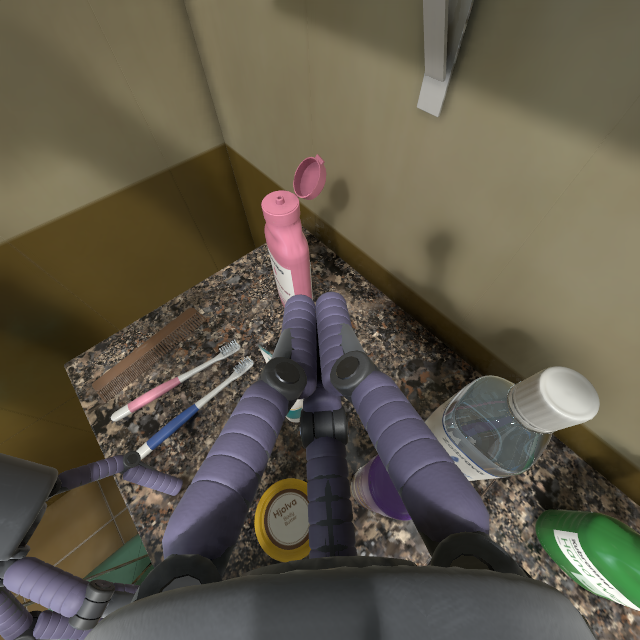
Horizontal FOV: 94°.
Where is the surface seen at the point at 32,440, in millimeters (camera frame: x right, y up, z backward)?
(-799, -335, -831)

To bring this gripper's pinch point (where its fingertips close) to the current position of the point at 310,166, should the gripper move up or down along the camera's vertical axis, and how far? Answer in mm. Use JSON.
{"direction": "up", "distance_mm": 168}

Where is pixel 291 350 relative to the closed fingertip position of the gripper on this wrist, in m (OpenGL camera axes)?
(-0.008, -0.008, 0.028)

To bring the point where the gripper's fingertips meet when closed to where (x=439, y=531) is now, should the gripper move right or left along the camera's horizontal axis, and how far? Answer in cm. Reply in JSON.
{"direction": "right", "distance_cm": 2.2}

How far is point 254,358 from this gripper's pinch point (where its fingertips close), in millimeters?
330

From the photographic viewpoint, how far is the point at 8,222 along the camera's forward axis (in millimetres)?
492

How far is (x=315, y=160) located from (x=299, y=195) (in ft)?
0.125

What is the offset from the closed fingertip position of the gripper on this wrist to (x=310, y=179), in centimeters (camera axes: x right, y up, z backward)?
(-0.9, 15.4, -19.3)

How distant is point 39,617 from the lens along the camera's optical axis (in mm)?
205

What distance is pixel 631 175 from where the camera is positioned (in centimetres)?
19.2

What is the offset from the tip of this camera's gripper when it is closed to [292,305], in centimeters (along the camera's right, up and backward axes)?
(-1.0, 0.8, 0.5)

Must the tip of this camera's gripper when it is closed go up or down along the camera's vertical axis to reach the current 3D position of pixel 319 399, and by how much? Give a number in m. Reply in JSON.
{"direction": "down", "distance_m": 0.025}

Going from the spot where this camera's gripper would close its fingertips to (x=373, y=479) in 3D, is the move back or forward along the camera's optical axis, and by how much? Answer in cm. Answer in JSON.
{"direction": "forward", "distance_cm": 8.4}

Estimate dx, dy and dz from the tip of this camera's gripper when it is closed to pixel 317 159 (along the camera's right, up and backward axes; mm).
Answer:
(-1, 166, -175)

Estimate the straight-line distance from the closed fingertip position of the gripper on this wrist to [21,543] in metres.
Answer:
0.209

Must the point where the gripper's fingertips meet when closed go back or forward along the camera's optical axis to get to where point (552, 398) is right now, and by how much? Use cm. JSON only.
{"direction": "forward", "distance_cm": 6.0}

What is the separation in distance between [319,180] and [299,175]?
0.040 meters

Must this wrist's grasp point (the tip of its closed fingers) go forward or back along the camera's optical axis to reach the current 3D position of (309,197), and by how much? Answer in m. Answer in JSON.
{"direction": "forward", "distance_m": 0.185}

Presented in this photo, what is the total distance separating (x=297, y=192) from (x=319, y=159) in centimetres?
4.1

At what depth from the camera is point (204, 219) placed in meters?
0.731
